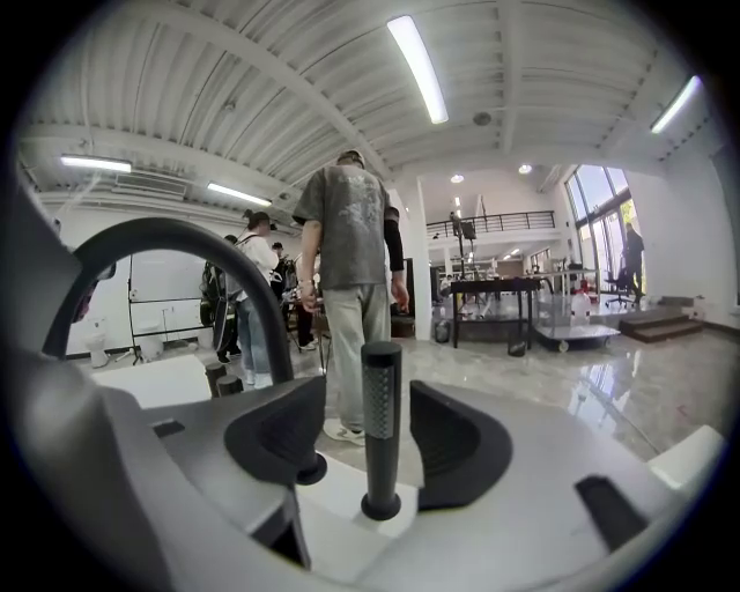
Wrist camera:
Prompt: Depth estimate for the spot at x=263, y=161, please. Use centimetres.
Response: Close to 207 centimetres.

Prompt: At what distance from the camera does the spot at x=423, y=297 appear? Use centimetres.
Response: Approximately 255 centimetres.

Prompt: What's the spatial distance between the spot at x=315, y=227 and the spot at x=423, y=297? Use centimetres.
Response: Best guess: 212 centimetres.

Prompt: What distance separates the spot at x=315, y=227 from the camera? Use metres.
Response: The camera is 0.75 metres from the spot at x=315, y=227.

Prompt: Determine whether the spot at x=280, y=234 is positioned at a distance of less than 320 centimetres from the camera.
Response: Nope

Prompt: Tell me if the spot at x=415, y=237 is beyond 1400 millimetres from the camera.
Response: Yep

